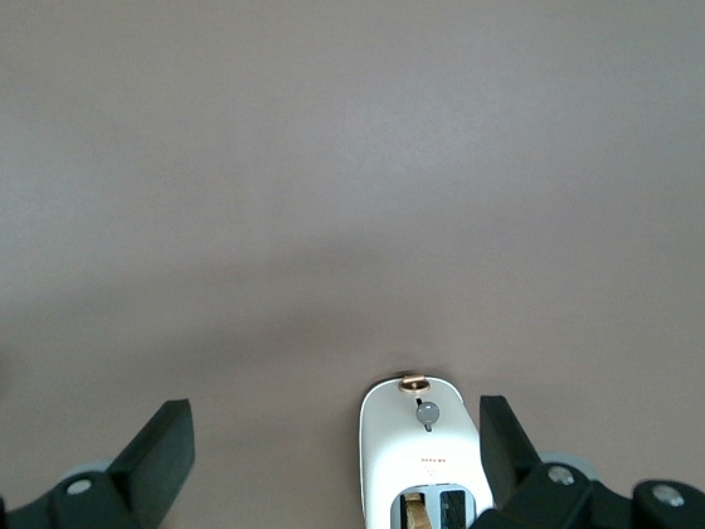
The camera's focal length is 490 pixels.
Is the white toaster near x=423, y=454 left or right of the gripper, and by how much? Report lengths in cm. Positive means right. 7
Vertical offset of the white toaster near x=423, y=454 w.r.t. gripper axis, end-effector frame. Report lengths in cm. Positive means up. -20
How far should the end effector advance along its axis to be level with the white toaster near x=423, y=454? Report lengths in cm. 30
